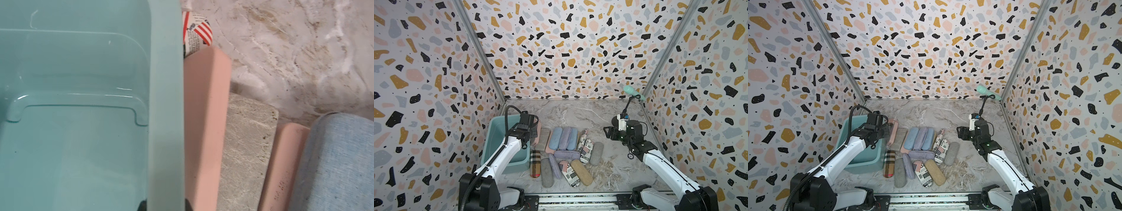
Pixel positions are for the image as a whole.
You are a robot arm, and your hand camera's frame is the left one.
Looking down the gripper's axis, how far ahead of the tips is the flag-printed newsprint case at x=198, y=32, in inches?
7 inches
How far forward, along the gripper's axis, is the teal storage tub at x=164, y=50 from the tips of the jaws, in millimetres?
15 millimetres
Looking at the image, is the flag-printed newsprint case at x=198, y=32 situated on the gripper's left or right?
right
